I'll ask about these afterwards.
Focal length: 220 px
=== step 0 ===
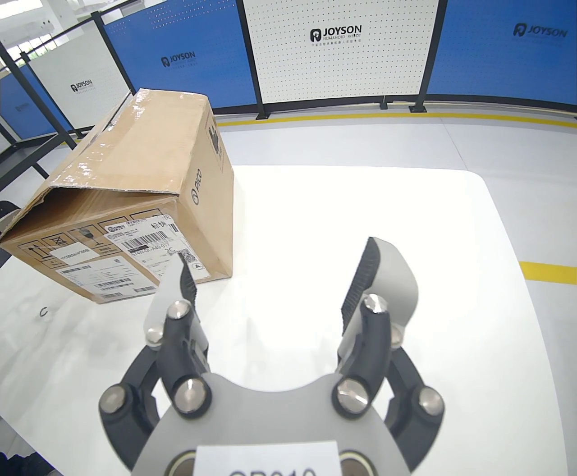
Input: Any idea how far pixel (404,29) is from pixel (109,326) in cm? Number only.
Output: 241
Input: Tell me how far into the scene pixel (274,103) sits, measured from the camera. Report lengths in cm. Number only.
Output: 223
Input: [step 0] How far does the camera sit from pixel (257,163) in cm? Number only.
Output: 171
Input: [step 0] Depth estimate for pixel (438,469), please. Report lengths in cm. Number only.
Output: 17
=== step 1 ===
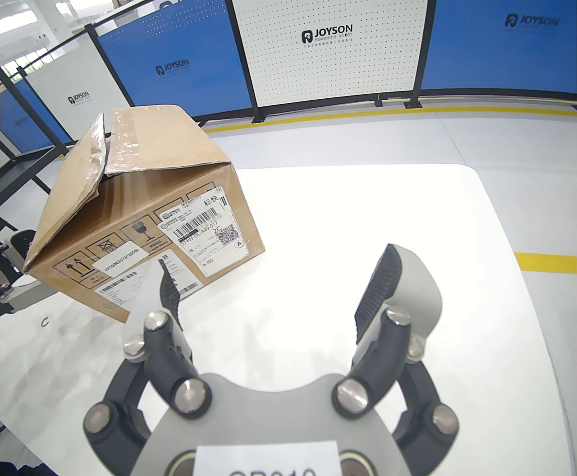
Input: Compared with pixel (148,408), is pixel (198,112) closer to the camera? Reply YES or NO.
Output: NO
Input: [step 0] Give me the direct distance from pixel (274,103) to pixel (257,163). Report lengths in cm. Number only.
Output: 97
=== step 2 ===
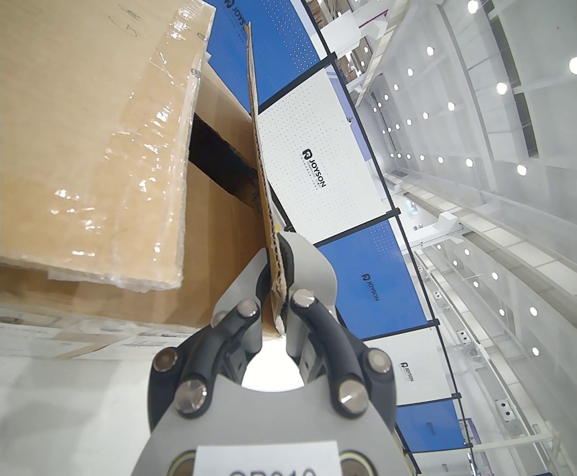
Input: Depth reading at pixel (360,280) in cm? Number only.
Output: 249
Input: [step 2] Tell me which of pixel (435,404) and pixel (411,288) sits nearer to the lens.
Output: pixel (411,288)
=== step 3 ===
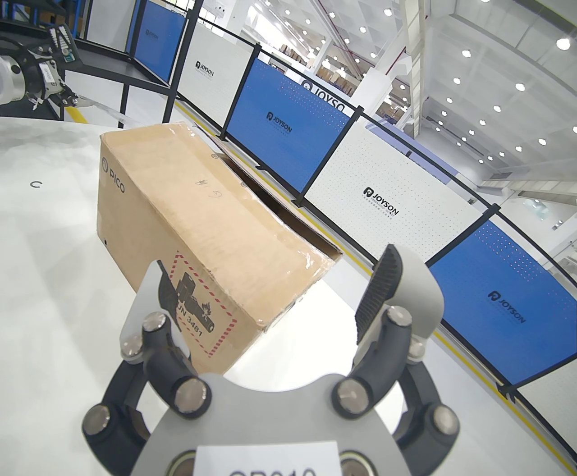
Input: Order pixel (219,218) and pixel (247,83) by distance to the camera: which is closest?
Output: pixel (219,218)
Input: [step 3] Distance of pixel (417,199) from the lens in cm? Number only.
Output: 204
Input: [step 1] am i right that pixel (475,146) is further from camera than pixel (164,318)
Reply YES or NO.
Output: YES
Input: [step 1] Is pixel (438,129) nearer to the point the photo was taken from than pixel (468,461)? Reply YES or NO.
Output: NO
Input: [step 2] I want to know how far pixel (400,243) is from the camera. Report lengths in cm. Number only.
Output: 223
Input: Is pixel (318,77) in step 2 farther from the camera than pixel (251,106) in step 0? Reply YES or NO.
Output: NO
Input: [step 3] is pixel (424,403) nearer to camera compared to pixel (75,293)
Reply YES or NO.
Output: YES
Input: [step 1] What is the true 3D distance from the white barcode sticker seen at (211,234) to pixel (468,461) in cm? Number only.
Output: 34
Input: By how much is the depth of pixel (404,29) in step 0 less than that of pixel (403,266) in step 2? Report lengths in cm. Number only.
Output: 79
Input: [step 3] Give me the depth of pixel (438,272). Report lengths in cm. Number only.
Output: 206
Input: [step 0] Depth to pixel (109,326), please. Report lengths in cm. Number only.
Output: 31
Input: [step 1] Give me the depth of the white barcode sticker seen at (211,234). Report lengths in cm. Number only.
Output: 28
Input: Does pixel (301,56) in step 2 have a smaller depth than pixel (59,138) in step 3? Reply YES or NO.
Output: NO
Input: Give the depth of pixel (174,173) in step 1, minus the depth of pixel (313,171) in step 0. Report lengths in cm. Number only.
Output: -22
